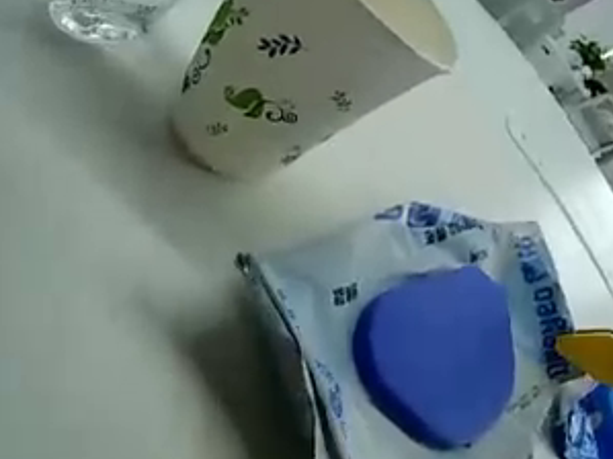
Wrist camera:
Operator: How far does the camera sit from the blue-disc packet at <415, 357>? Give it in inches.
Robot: Roughly 5.8 inches from the viewpoint.
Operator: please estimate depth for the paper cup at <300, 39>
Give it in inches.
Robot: I'd say 4.0 inches.
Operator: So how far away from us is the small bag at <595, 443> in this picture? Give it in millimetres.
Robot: That's 229 millimetres.
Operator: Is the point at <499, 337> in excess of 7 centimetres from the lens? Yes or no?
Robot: yes
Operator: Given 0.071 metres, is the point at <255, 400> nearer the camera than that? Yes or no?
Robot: no
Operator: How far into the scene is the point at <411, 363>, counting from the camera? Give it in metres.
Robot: 0.146 metres.
